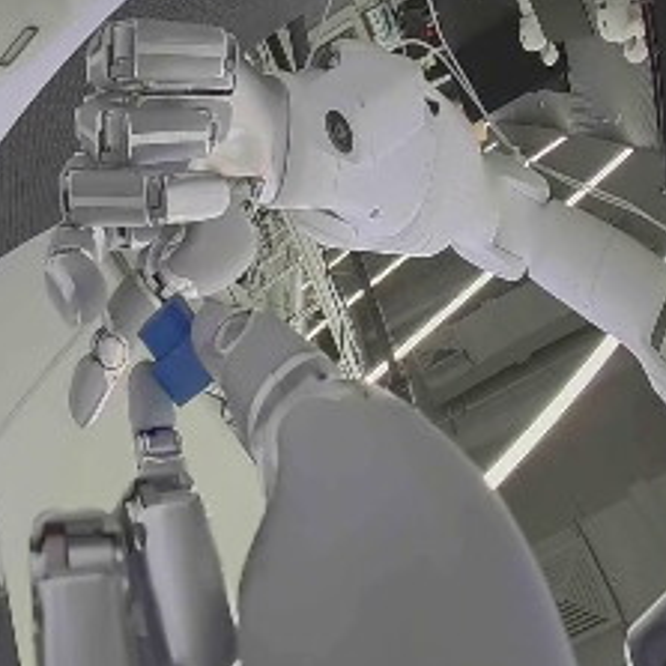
Okay, the spot at (592, 428) versus the spot at (64, 431): which one's closer to the camera?
the spot at (64, 431)
Of the spot at (61, 353) and the spot at (559, 479), which lies nearer to the camera?
the spot at (61, 353)
Distance of the spot at (559, 479) relative to the spot at (61, 353) (inches)?
117.3 in
Which has the larger distance to the camera, the spot at (616, 518) or the spot at (7, 231)?
the spot at (616, 518)
How far off is the spot at (43, 198) from whoever took this picture (inches)?
16.6 in
The spot at (43, 198) is how far from the spot at (64, 431) (inches)?
37.4 in
